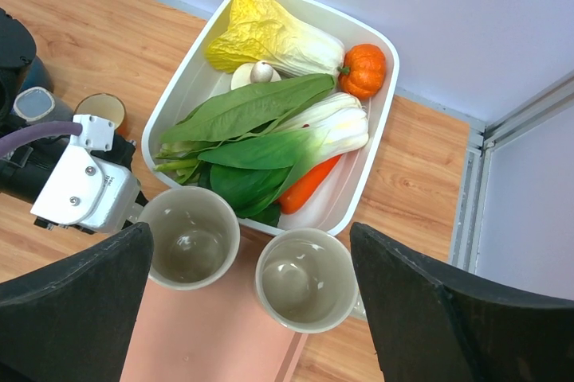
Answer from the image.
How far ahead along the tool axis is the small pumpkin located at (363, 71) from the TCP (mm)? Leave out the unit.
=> 363
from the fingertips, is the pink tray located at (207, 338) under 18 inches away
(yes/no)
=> Yes
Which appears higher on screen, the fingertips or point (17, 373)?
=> The fingertips
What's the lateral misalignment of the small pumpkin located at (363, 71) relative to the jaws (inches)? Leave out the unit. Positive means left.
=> -6.3
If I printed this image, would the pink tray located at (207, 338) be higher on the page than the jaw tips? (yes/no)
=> No
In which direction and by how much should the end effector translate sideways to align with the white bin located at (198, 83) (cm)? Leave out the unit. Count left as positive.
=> 7.8
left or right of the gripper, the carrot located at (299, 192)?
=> right
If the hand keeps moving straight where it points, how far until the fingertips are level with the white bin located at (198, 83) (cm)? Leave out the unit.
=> 35.6
